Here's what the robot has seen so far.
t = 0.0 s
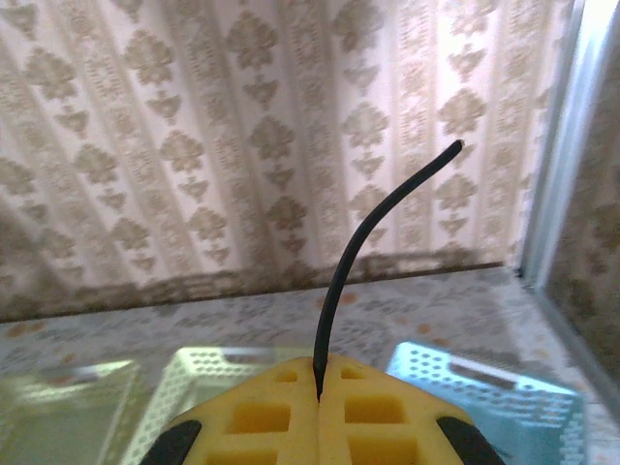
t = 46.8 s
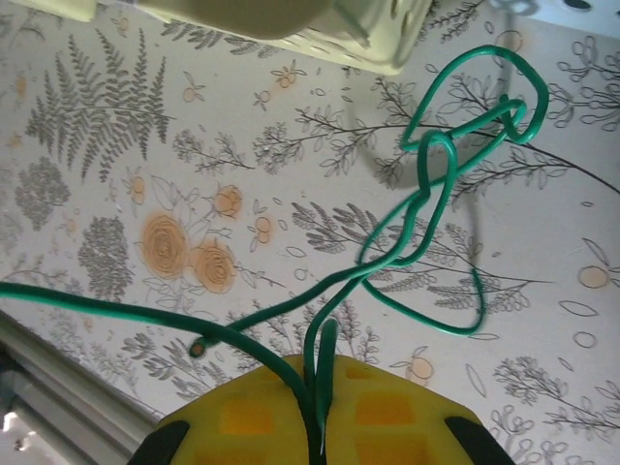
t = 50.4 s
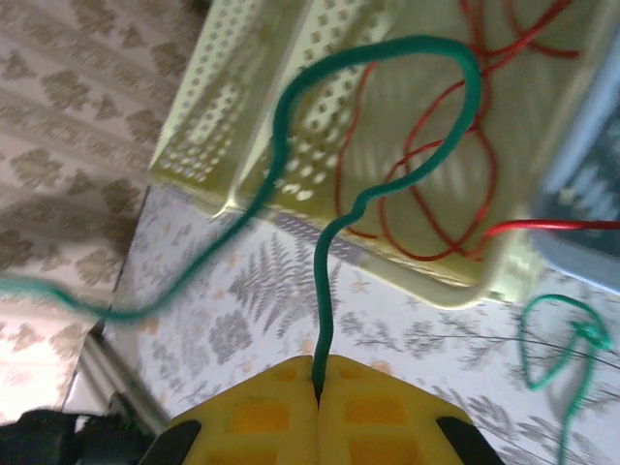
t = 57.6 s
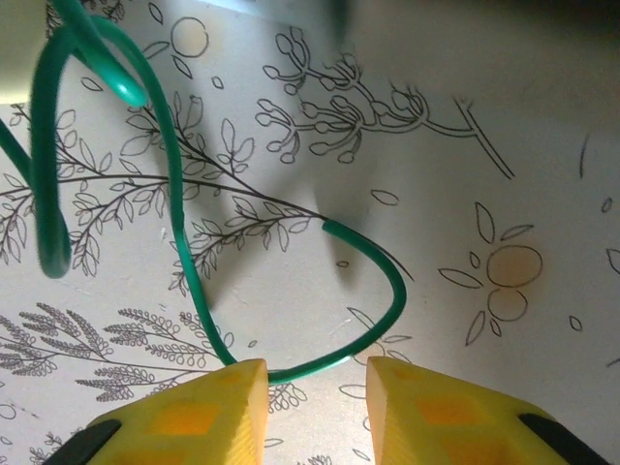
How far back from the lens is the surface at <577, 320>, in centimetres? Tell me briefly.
Around 9.2 centimeters.
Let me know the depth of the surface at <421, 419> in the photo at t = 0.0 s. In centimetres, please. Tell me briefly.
Looks like 6.2 centimeters.
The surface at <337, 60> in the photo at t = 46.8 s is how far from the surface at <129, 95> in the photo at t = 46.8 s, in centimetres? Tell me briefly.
~14.5 centimeters
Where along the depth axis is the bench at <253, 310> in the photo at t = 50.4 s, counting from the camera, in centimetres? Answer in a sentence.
The camera is 37.4 centimeters from the bench at <253, 310> in the photo at t = 50.4 s.
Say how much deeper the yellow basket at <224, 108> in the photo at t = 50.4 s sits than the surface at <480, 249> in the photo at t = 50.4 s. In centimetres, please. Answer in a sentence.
It's 25.1 centimeters farther away.
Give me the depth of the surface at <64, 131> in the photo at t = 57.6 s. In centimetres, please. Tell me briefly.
Maybe 9.6 centimeters.
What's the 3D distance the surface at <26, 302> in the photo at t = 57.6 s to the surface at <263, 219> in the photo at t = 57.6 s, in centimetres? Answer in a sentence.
I'd say 7.7 centimeters.
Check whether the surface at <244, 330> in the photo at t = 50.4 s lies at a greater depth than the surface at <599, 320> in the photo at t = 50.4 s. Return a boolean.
true
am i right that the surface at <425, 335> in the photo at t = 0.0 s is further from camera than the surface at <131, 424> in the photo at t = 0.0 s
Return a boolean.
true
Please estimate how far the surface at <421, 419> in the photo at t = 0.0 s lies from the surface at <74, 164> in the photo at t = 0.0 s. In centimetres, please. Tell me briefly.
Roughly 67.2 centimeters in a straight line.
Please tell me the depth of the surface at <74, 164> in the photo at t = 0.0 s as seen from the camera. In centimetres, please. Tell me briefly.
Maybe 58.9 centimeters.
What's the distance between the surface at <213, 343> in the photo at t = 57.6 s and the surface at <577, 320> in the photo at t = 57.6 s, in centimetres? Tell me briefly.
Somewhere around 9.4 centimeters.
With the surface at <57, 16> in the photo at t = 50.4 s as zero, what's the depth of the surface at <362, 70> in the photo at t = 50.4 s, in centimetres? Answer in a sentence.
My estimate is -27.9 centimeters.
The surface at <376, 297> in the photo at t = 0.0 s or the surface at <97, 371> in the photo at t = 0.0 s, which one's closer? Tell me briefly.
The surface at <97, 371> in the photo at t = 0.0 s.
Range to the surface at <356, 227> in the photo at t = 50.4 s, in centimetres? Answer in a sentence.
It's roughly 30.5 centimeters from the lens.
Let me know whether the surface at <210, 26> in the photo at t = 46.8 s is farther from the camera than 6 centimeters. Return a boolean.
true
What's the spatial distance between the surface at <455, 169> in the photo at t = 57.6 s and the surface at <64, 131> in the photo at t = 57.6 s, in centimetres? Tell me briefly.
Around 9.7 centimeters.
